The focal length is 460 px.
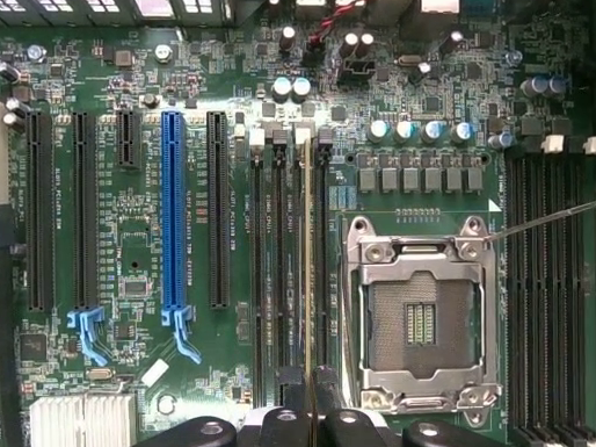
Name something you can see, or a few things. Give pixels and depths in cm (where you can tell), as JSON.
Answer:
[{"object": "processor socket", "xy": [419, 317], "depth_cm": 22.1}, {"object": "motherboard", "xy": [142, 98], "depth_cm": 21.3}, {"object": "ram", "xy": [307, 258]}]

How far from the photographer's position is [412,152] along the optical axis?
225 mm

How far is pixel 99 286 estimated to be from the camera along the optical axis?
20.9 cm

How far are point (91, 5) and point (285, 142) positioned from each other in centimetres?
10.3

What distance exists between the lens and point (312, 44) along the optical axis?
0.670 ft

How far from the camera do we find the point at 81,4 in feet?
0.632

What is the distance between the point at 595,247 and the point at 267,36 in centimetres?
19.5

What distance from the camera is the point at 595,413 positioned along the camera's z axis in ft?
0.754

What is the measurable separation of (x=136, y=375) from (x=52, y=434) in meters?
0.043

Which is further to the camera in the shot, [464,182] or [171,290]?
[464,182]

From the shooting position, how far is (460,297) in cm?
22.3

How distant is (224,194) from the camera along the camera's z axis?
0.697 feet

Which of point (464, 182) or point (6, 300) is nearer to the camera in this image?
point (6, 300)

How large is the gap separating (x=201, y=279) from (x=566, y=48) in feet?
0.707

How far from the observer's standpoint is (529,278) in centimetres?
22.7

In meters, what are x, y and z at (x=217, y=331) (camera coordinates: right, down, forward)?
(-0.038, 0.051, 0.214)

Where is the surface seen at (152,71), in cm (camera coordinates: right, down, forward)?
(-6.9, -7.2, 21.4)
